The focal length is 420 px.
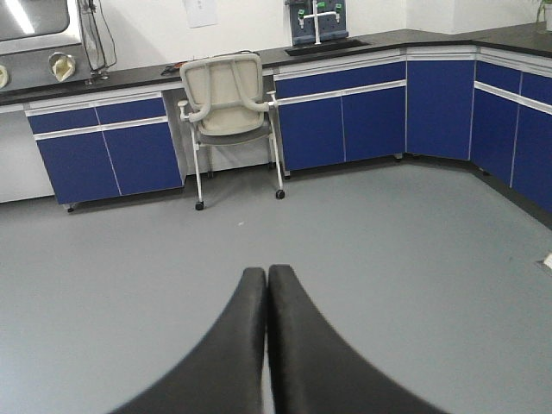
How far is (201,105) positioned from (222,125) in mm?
160

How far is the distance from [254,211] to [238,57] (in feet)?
2.72

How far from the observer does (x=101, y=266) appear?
6.769 ft

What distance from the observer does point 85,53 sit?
2451 mm

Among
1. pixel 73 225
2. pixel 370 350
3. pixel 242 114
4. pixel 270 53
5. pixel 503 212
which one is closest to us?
pixel 370 350

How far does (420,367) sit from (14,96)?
2453 mm

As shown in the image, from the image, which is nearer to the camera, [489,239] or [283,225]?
[489,239]

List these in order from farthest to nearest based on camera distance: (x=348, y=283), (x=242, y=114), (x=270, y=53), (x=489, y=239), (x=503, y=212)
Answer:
(x=270, y=53) → (x=242, y=114) → (x=503, y=212) → (x=489, y=239) → (x=348, y=283)

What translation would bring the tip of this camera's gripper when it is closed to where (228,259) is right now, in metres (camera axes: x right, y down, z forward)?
(-0.172, 0.294, 1.838)

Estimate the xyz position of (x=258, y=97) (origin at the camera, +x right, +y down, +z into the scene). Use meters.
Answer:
(-0.043, -0.499, 2.306)

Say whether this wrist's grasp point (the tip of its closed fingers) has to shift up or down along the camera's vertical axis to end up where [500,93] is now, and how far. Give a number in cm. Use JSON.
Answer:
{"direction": "up", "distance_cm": 48.4}

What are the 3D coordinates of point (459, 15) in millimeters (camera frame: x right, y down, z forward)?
(1079, -969, 2397)

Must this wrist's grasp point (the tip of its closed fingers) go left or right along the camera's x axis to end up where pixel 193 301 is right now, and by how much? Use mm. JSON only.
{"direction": "left", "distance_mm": 290}

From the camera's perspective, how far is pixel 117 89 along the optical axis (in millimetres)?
2383

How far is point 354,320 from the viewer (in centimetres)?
149.2

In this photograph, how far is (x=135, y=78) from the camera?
2536 millimetres

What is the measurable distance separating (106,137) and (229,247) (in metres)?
1.04

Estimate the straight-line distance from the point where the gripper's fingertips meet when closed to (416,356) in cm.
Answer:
137.0

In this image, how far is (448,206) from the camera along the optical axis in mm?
2139

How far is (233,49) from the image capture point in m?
3.02

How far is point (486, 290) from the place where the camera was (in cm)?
154.8

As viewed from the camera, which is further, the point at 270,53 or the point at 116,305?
the point at 270,53

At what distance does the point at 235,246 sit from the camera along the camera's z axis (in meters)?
2.06

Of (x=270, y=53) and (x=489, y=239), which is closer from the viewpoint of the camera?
(x=489, y=239)

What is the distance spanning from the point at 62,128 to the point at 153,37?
94.3 cm

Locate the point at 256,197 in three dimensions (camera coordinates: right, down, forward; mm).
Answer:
(-58, 49, 2550)

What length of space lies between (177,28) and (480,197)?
218.5 centimetres
